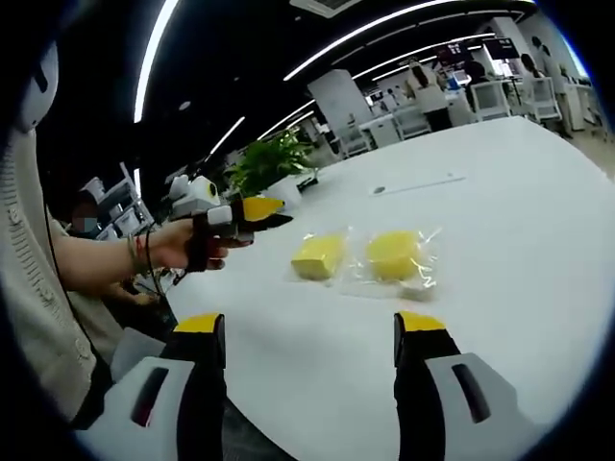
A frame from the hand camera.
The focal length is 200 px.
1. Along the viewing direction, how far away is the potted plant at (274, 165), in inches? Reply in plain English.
The potted plant at (274, 165) sits 30.8 inches from the camera.
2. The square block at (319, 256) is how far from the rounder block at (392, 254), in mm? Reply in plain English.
The 3D distance between the rounder block at (392, 254) and the square block at (319, 256) comes to 133 millimeters.
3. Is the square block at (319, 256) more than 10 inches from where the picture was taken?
Yes.
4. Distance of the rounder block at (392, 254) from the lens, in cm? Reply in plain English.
From where the picture was taken, the rounder block at (392, 254) is about 26.3 centimeters away.
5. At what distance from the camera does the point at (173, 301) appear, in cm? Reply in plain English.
The point at (173, 301) sits 67.6 centimeters from the camera.
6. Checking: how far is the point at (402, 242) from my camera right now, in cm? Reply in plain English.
Relative to the camera, the point at (402, 242) sits at a depth of 26.9 centimeters.
